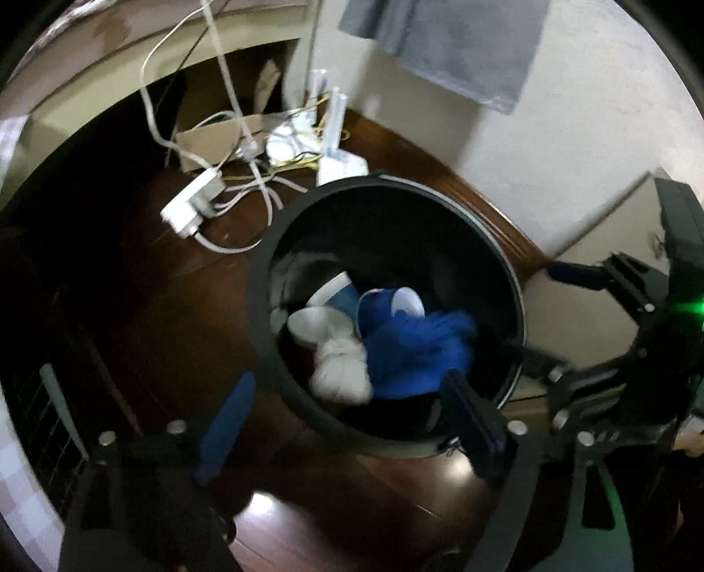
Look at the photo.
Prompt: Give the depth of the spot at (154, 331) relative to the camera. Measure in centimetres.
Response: 37.0

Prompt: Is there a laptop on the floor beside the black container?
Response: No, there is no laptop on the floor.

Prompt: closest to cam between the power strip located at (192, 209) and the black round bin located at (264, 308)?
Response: black round bin

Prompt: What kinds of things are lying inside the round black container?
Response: Cups, a blue cloth-like item and a whitish bundle

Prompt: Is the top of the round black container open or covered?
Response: Open

